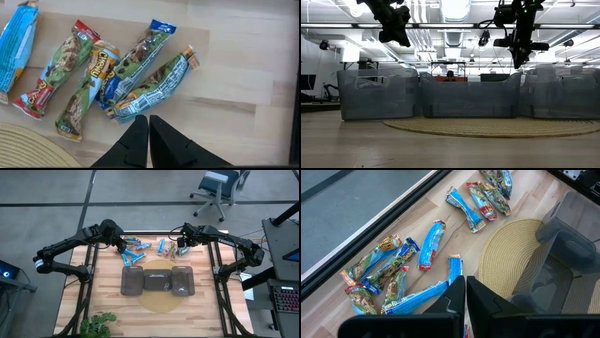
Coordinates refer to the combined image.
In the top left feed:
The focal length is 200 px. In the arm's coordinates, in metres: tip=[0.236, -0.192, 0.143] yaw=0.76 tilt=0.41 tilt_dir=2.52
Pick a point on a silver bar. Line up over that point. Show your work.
Silver bar: at (152, 89)
Spot straight below the gripper: (150, 111)
Gap right in the picture ≈ 0.004 m
Gap up in the picture ≈ 0.027 m
Picture right, in the arm's axes = (cos(yaw), sin(yaw)) = (cos(0.76), sin(0.76)) = (0.725, 0.689)
Picture up, in the arm's axes = (-sin(yaw), cos(yaw)) = (-0.689, 0.725)
Move = gap right · picture right + gap up · picture up = 0.004 · (0.725, 0.689) + 0.027 · (-0.689, 0.725) = (-0.016, 0.022) m
New position = tip + move = (0.236, -0.192) + (-0.016, 0.022) = (0.220, -0.170) m
Length of the move = √((-0.016)² + 0.022²) = 0.027 m
Lined up already (within 0.02 m)? 0.027 ≥ 0.02, so no
